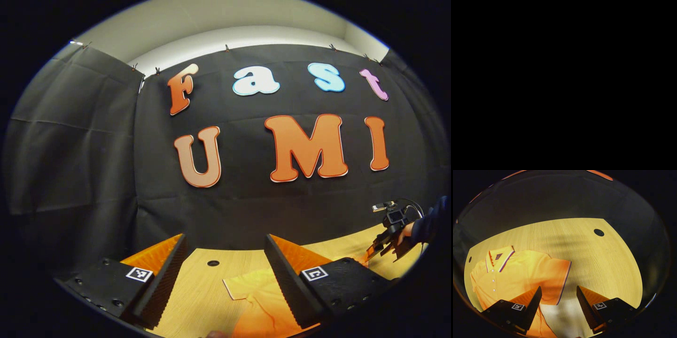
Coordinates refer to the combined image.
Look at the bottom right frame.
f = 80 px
camera to the wooden table at [594, 268] distance pls
Report lengths in centimetres. Format: JSON
=> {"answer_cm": 21.3}
How far is the orange polo shirt at [517, 275] from me, looking through this camera in centimetres? Format: JSON
=> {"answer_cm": 18.0}
How far back from the lens is the point at [521, 265] in centimetres? Format: JSON
=> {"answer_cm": 19.9}
Find the distance between the point at [496, 236] and the camera. Report lengths in centimetres. Format: JSON
=> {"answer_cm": 27.7}
distance from camera to the point at [527, 273] in centimetres? Format: JSON
=> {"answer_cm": 18.9}
What's the length of the vector from the wooden table at [594, 268] to the point at [614, 225] in centimetres? Format: JSON
=> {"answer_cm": 43.9}
Of the point at [614, 225] and the point at [578, 265], which sits deeper in the scene? Format: JSON
=> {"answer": "point at [614, 225]"}
I want to know how far the point at [595, 262] is from the camera. Report lengths in centimetres. Format: JSON
=> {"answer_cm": 22.4}
